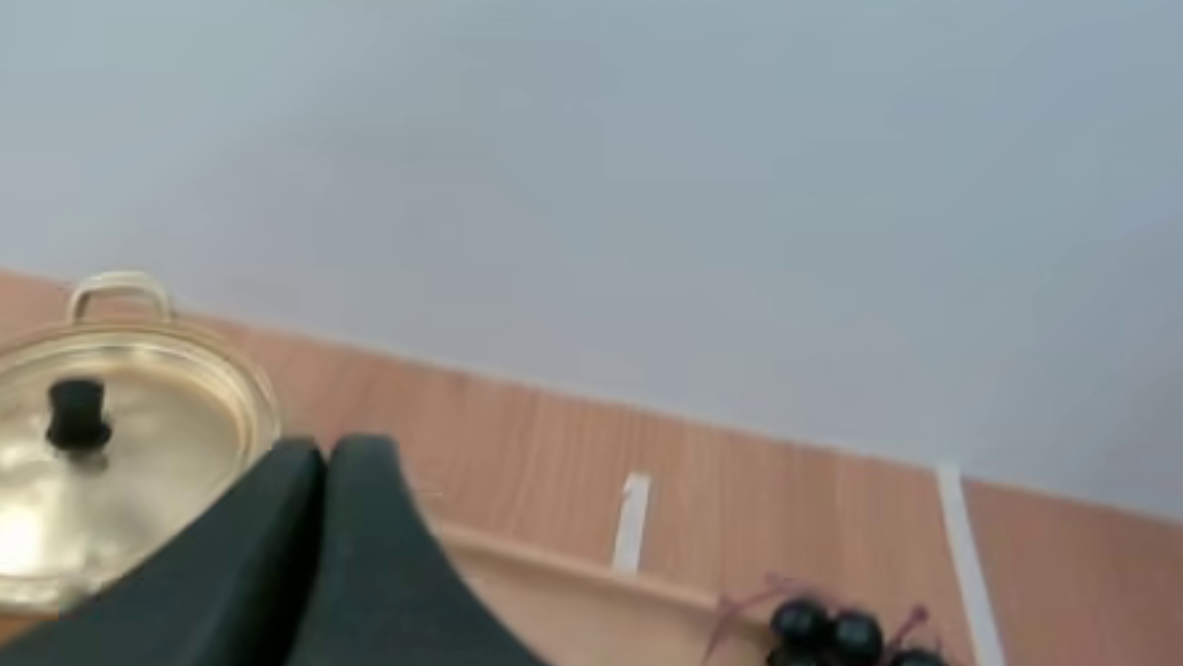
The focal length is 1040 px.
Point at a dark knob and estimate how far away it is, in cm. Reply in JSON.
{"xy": [78, 427], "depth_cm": 42.6}
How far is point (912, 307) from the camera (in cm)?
53.0
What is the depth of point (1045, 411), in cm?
53.6
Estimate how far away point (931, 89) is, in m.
0.477
